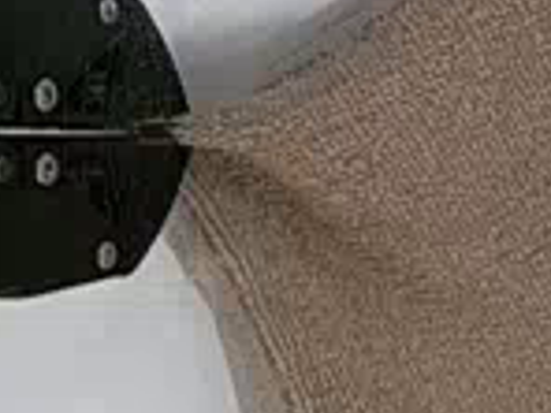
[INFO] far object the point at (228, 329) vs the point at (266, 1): the point at (228, 329)
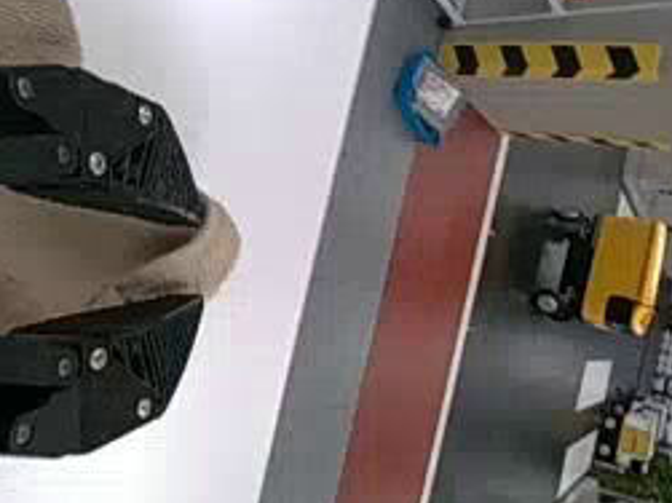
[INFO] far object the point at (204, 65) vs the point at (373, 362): the point at (373, 362)
